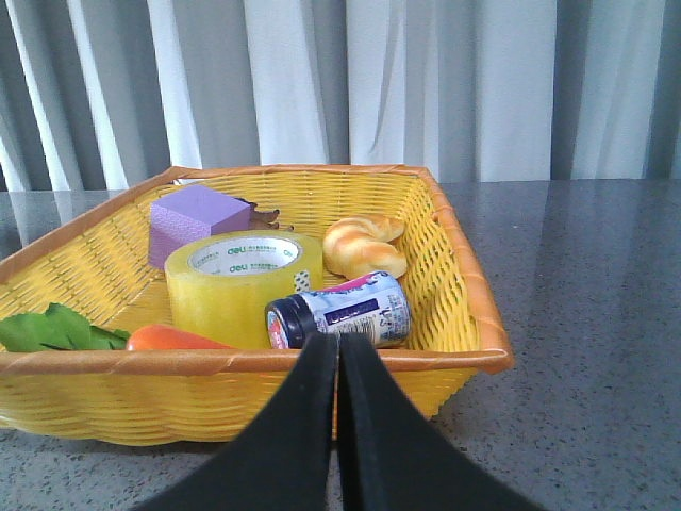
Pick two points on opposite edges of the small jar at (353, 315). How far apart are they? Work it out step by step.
Real size: about 9.0 cm
Edge pixels: (269, 336), (407, 302)
Size in the image = sqrt((407 - 269)^2 + (336 - 302)^2) = 142 px
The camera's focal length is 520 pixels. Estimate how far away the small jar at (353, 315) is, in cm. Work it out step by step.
Depth = focal length * real size / size in the image = 520 * 9.0 / 142 = 33.0 cm
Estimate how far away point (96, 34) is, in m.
0.707
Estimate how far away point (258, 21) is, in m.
0.680
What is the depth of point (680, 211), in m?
0.592
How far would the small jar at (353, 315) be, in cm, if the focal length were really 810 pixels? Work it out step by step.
Depth = focal length * real size / size in the image = 810 * 9.0 / 142 = 51.3 cm
